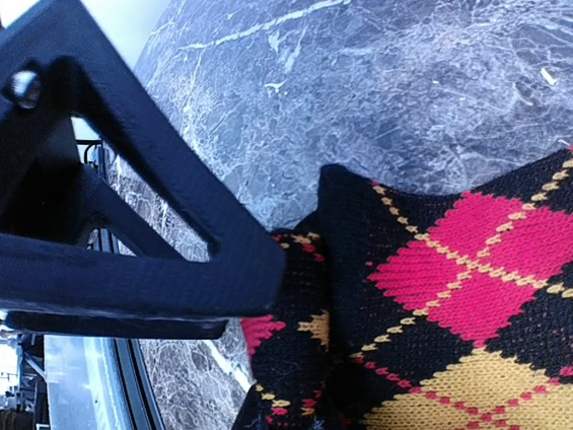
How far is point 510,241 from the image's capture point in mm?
64

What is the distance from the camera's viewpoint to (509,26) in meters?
0.078

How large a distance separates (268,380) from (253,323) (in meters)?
0.014

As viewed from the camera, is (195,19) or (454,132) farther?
(195,19)

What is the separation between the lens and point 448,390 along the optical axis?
0.064 meters

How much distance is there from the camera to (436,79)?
3.71 inches

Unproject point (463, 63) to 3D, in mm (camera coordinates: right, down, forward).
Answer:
(53, -46, 88)

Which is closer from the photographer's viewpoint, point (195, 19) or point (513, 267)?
point (513, 267)

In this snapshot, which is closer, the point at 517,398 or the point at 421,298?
the point at 517,398

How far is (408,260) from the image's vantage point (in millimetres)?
79

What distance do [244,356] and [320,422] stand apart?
0.064 metres

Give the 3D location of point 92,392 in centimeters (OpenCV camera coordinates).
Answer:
(-18.2, 16.5, 26.1)

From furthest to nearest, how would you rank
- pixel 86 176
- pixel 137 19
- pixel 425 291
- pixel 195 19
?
pixel 137 19
pixel 195 19
pixel 86 176
pixel 425 291

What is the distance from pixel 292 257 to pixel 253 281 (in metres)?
0.018

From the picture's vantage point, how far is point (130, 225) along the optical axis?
11.4 cm

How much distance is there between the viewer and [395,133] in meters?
0.102

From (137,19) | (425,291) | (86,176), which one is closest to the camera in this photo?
(425,291)

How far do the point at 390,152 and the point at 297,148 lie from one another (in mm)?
44

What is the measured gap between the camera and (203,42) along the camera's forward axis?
266mm

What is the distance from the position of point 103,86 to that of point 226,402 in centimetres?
12.3

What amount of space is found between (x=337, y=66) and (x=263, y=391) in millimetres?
118

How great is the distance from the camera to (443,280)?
73mm

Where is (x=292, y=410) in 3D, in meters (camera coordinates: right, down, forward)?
(0.001, 0.043, 0.068)
